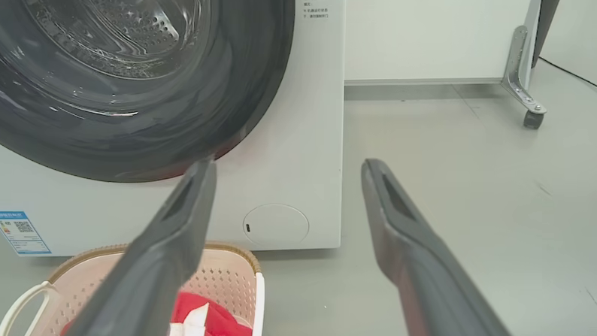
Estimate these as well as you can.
Out of the surface at [536, 18] and the surface at [522, 325], closest to the camera is the surface at [522, 325].
Going straight from the surface at [268, 82] to the surface at [522, 325] covers 49.5 cm.
The depth of the surface at [580, 242] is 64.2 cm.
The surface at [381, 21] and the surface at [536, 18] sit about 41.8 cm from each other.
Seen from the camera, the surface at [250, 109] lies at a depth of 45.6 cm.
From the camera's viewpoint, the farther of the surface at [268, 82] and the surface at [403, 140] is the surface at [403, 140].
The surface at [381, 21] sits 96.7 cm from the camera.
